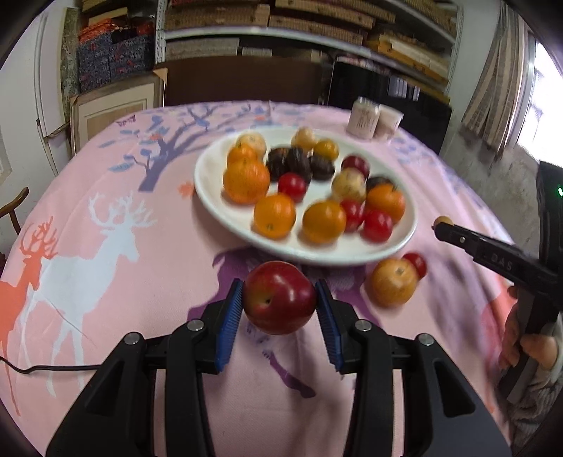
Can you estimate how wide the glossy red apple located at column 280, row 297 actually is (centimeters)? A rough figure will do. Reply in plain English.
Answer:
The width of the glossy red apple located at column 280, row 297 is 4 centimeters.
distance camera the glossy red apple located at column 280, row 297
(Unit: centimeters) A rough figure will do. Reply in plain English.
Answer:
The distance between the lens and the glossy red apple located at column 280, row 297 is 10 centimeters.
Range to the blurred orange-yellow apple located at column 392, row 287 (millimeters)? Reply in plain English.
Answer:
The camera is separated from the blurred orange-yellow apple located at column 392, row 287 by 148 millimeters.
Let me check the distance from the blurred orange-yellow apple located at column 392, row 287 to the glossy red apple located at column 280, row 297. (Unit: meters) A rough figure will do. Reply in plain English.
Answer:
The 3D distance between the blurred orange-yellow apple located at column 392, row 287 and the glossy red apple located at column 280, row 297 comes to 0.10 meters.
